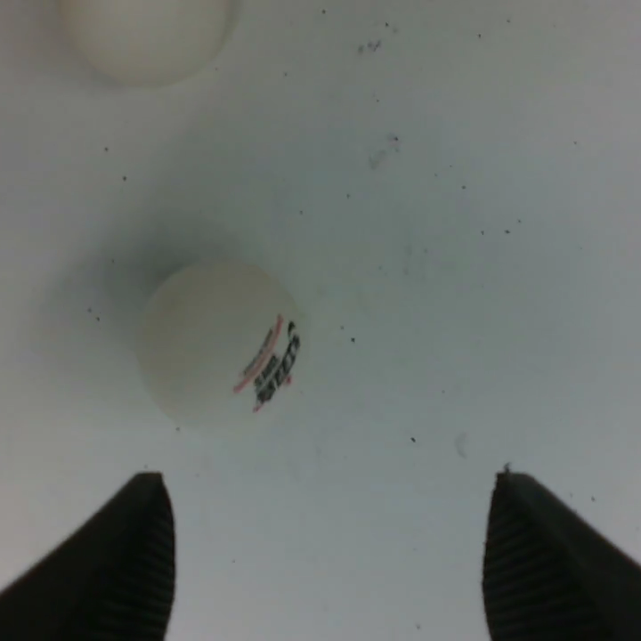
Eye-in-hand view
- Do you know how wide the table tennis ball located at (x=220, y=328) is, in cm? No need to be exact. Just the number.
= 4
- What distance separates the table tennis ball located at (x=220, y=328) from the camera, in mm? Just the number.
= 206
